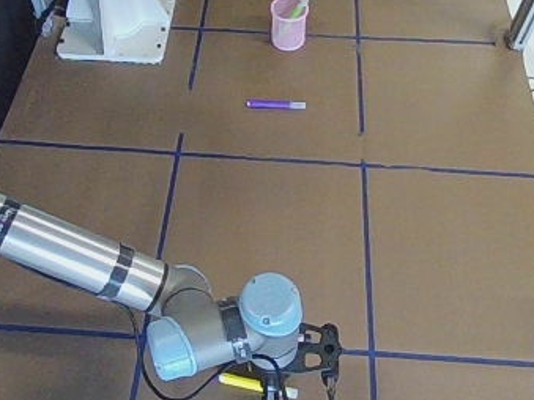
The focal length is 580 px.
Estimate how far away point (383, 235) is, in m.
1.141
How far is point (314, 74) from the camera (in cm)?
138.9
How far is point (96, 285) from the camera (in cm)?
79.4
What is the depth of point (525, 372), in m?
0.987
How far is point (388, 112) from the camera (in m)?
1.322
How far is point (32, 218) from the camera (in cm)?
76.1
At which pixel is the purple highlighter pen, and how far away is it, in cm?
(265, 104), 133.1 cm
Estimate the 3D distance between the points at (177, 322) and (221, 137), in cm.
61.9
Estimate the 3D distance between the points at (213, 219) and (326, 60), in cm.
52.0
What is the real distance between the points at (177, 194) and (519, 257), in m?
0.681
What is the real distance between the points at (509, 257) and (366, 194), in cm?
29.6
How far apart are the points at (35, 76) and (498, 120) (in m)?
1.079
